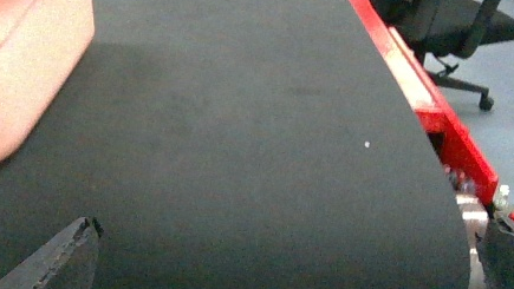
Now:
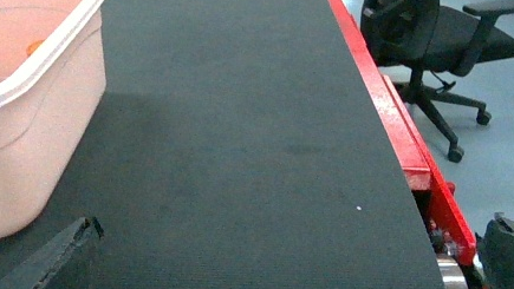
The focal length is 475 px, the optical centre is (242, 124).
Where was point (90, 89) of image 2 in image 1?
[76, 27]
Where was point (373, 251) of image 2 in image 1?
[384, 186]
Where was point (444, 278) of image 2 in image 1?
[464, 215]
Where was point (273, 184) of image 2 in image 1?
[274, 123]
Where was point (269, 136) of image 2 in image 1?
[269, 81]
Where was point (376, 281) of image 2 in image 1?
[388, 215]
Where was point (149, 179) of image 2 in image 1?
[139, 119]
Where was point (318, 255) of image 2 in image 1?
[323, 189]
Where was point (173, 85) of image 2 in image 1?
[167, 37]
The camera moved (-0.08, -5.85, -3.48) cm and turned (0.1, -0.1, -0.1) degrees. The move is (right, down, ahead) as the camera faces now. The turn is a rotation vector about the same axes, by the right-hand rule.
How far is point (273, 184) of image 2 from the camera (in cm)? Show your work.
Same point in image 1: (274, 123)
Lens distortion: small
Without the rotation = (274, 123) rotated by (-0.1, 0.1, 0.1) degrees = (275, 124)
Shift in y = 124 − 184 = -60 px
Pixels from centre = 124 − 124 = 0 px
Depth = (focal length × move down − pixels from centre × move ahead) ÷ shift = (475 × (-5.85) − 0 × (-3.48)) ÷ (-60) = (-2778.75 − 0) ÷ (-60) = -2778.75 ÷ (-60) = 46.3 cm
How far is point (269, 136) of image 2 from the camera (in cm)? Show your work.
Same point in image 1: (269, 81)
Lens distortion: small
Without the rotation = (269, 81) rotated by (-0.1, 0.1, 0.1) degrees = (270, 82)
Shift in y = 82 − 136 = -54 px
Pixels from centre = 82 − 124 = -42 px
Depth = (focal length × move down − pixels from centre × move ahead) ÷ shift = (475 × (-5.85) − (-42) × (-3.48)) ÷ (-54) = (-2778.75 − 146.16) ÷ (-54) = -2924.91 ÷ (-54) = 54.2 cm
